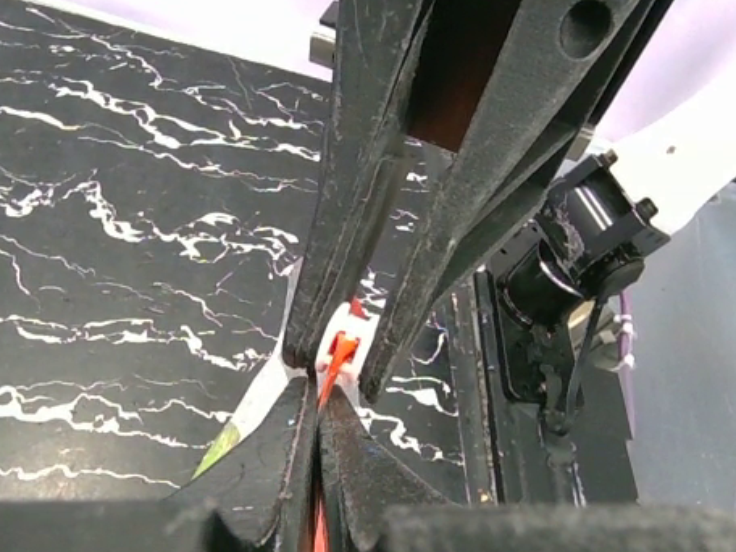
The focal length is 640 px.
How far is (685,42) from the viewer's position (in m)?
0.699

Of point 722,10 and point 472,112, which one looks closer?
point 472,112

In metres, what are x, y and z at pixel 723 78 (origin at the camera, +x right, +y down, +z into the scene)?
(0.226, -0.125, 0.424)

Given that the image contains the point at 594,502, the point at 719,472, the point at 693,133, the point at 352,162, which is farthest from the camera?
the point at 719,472

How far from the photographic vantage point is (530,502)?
1.469 ft

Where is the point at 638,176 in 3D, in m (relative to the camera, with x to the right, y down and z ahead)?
(0.181, -0.066, 0.442)

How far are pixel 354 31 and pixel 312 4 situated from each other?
57.1 cm

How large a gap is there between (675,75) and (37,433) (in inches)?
28.37

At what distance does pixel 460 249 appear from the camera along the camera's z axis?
0.152m

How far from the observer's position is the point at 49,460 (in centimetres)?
34.5

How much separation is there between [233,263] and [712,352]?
465mm

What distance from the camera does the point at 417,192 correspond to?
1.979ft

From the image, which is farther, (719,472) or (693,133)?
(719,472)

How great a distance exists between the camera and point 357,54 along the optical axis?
0.121 m

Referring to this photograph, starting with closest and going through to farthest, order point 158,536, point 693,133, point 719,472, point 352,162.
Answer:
point 158,536
point 352,162
point 693,133
point 719,472

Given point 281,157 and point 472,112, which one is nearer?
point 472,112

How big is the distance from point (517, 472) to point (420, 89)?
1.186 feet

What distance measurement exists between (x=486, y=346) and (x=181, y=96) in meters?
0.345

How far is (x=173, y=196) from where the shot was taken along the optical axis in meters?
0.496

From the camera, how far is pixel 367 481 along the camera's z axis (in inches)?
3.35

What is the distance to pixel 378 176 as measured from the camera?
0.132 meters

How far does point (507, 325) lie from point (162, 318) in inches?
10.92

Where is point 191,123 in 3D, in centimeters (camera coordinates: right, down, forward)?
(-15.4, -13.2, 55.1)
